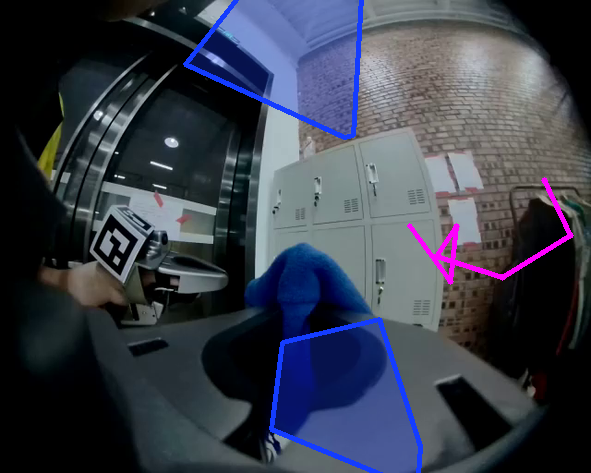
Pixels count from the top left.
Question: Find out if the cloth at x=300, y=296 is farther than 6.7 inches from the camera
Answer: no

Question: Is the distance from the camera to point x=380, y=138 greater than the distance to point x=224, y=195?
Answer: no

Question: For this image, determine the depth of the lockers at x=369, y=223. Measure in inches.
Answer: 22.7

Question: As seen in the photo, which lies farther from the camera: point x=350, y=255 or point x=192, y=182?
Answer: point x=192, y=182

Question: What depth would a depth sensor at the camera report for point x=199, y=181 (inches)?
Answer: 30.6

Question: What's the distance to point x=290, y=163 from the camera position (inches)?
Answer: 35.0

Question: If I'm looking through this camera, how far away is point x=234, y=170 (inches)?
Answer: 38.1

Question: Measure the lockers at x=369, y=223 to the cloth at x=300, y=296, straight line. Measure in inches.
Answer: 23.3

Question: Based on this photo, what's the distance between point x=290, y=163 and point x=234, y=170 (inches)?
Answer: 17.5

